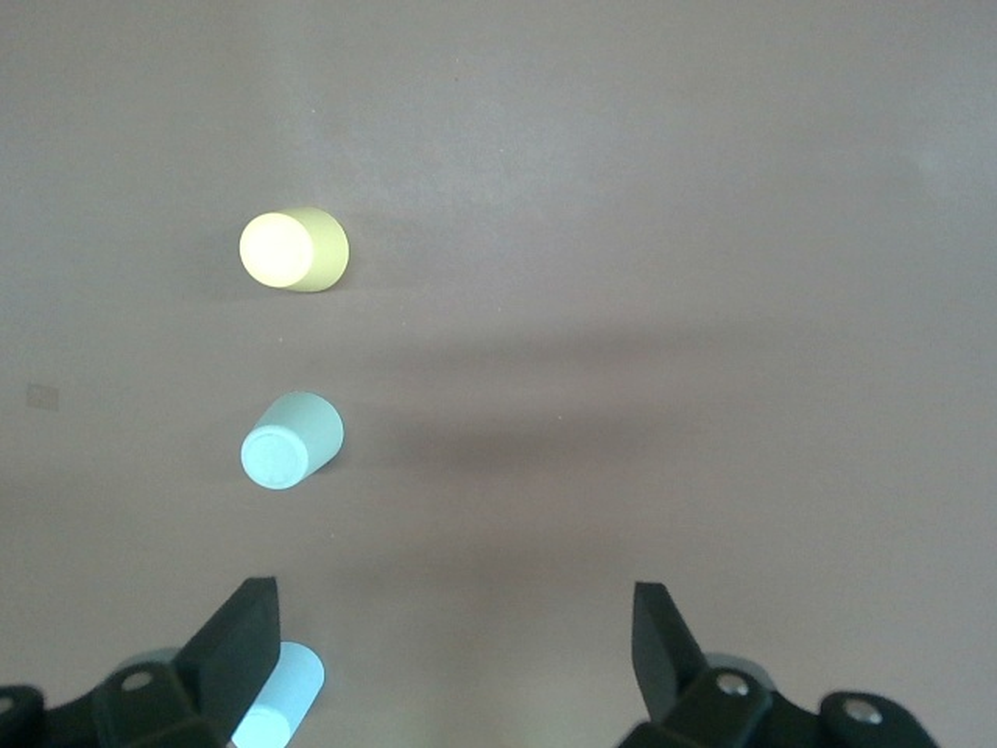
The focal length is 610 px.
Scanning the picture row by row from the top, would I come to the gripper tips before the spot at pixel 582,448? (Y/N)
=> N
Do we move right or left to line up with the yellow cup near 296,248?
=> left
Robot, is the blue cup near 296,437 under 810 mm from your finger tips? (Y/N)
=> Y
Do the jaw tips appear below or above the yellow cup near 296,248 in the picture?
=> below
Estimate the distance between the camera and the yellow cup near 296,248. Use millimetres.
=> about 462 mm
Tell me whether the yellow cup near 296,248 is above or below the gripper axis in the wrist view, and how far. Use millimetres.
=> 123 mm up
